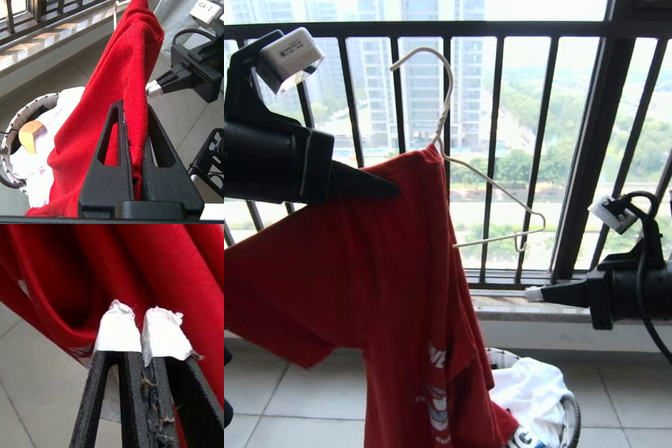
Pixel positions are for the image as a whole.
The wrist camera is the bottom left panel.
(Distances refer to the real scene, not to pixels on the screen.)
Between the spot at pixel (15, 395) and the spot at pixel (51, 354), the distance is 13.3 cm.
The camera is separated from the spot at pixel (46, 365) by 113.7 cm.
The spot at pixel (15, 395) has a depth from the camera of 114.5 cm.
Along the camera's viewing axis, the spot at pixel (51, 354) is 114.3 cm out.
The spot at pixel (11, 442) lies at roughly 110.0 cm from the camera.
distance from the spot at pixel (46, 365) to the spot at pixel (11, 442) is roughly 19.9 cm
